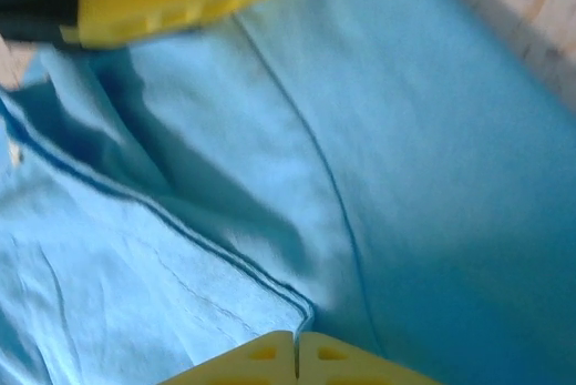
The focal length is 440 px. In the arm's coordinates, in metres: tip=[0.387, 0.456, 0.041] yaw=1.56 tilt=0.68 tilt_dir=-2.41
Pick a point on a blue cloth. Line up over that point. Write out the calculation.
Blue cloth: at (338, 149)
Spot straight below the gripper: (328, 334)
Offset right in the image ≈ 0.003 m
Offset up in the image ≈ 0.045 m
Image right, in the arm's axes = (cos(yaw), sin(yaw)) = (cos(1.56), sin(1.56)) = (0.011, 1.000)
Image up, in the arm's axes = (-sin(yaw), cos(yaw)) = (-1.000, 0.011)
Move = offset right * image right + offset up * image up = 0.003 * (0.011, 1.000) + 0.045 * (-1.000, 0.011) = (-0.045, 0.003) m
New position = tip + move = (0.387, 0.456) + (-0.045, 0.003) = (0.342, 0.459) m
Length of the move = sqrt((-0.045)^2 + 0.003^2) = 0.045 m
Lined up before moving (within 0.02 m)? 0.045 >= 0.02, so no
